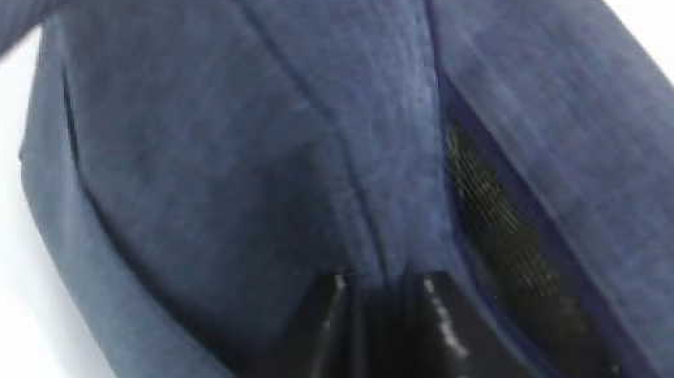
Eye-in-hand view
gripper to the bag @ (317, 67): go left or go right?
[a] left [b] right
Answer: a
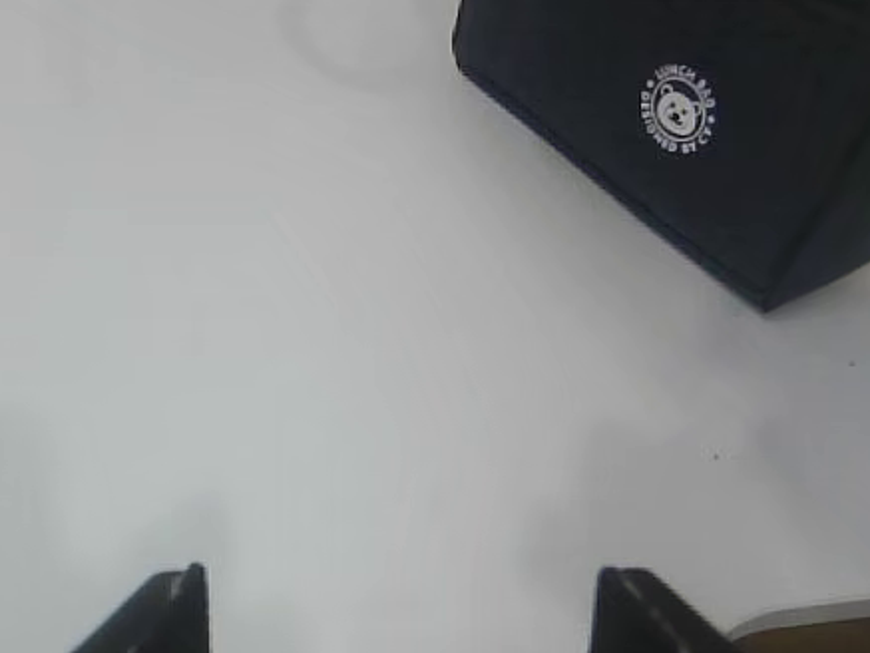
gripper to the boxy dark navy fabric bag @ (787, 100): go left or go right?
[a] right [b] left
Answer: a
